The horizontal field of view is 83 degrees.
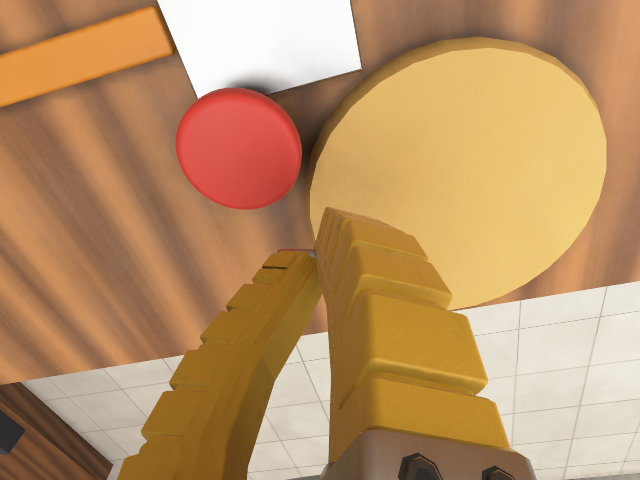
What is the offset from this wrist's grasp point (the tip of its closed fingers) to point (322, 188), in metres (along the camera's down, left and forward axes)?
(-0.032, 0.003, 0.030)

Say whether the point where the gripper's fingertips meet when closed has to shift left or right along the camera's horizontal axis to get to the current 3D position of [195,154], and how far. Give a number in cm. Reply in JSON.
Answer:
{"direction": "left", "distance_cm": 5.5}

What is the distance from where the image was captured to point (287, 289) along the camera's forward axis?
12.1 centimetres

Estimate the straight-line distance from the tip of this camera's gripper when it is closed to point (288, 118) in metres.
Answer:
0.06

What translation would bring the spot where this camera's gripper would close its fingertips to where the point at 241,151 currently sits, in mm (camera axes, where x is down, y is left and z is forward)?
(-44, 36, 4)

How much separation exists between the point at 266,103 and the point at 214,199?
0.160 ft

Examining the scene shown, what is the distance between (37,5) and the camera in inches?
5.72

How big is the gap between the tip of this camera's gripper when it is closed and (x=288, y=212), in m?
0.06

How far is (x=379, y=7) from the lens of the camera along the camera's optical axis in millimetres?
143

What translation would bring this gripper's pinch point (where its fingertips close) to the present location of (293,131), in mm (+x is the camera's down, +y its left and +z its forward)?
(-51, 15, 2)

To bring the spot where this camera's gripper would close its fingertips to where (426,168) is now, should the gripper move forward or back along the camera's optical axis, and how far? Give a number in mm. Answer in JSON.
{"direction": "forward", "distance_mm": 23}

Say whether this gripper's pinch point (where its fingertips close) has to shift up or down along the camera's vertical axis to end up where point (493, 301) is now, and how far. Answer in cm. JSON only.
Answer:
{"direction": "down", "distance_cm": 3.1}

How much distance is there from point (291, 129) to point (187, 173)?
0.05 m

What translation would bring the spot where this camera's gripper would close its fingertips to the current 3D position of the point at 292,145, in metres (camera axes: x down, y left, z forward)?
(-0.046, 0.015, 0.003)

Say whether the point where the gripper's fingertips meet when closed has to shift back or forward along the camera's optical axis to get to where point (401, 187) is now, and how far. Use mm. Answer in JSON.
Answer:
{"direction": "forward", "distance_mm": 28}

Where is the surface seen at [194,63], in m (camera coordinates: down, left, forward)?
(-0.075, 0.053, 0.153)

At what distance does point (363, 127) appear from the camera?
15.5 cm

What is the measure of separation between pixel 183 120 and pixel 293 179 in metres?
0.05

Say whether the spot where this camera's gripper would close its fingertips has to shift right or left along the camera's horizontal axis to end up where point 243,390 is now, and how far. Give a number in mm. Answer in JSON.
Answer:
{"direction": "left", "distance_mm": 24}

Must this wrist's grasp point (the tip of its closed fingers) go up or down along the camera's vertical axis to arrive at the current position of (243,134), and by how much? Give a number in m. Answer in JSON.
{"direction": "up", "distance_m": 0.049}
